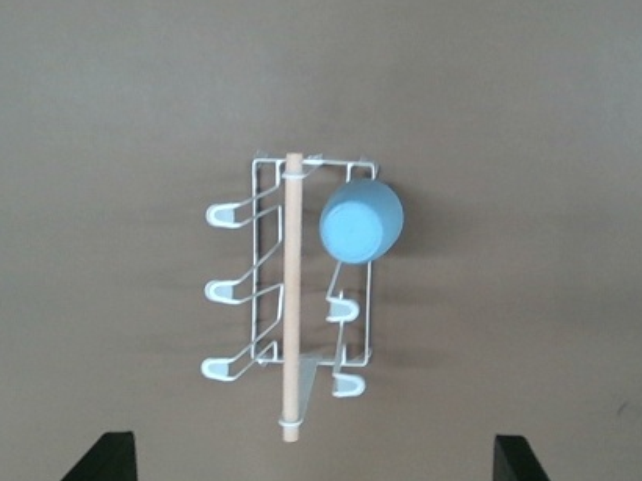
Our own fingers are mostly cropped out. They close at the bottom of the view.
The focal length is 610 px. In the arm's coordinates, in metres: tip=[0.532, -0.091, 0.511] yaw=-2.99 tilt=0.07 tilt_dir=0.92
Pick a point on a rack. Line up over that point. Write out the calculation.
Rack: at (295, 307)
Going straight down, the gripper lands at: (360, 259)
Offset right in the picture ≈ -0.056 m
Offset up in the picture ≈ -0.039 m
Picture right, in the arm's axes = (cos(yaw), sin(yaw)) = (cos(-2.99), sin(-2.99)) = (-0.989, -0.151)
Picture up, in the arm's axes = (-sin(yaw), cos(yaw)) = (0.151, -0.989)
Move = offset right × picture right + offset up × picture up = -0.056 × (-0.989, -0.151) + (-0.039) × (0.151, -0.989) = (0.049, 0.047) m
Goal = tip + move = (0.532, -0.091) + (0.049, 0.047) = (0.581, -0.044) m
Length of the move = √(0.049² + 0.047²) = 0.068 m
Lined up before moving (within 0.02 m)? 0.068 ≥ 0.02, so no
